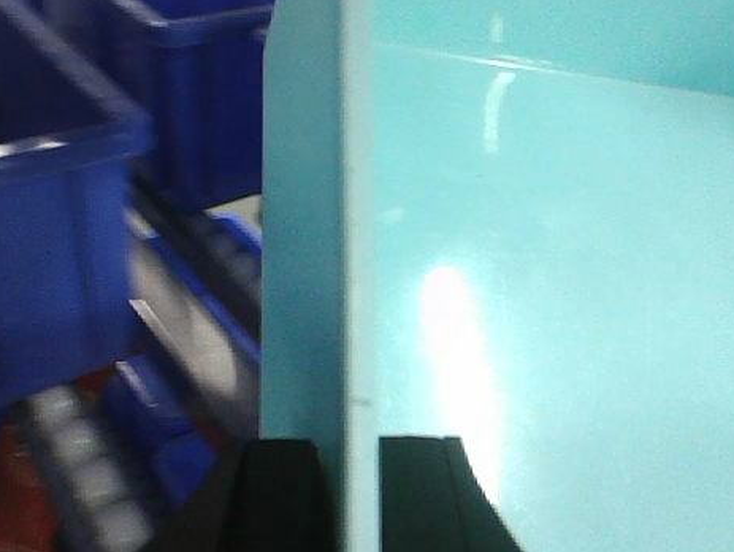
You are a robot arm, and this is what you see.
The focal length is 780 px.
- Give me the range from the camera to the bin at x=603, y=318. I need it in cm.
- Around 22.2 cm.
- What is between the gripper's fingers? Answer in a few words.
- The edge of a turquoise panel
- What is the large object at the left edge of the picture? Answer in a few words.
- A blue plastic bin
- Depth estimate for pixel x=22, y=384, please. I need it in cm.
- Around 48.6 cm.
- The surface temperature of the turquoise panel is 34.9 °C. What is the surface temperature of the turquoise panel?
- The surface temperature of the turquoise panel is 34.9 °C.
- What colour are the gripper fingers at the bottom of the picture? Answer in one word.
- Black
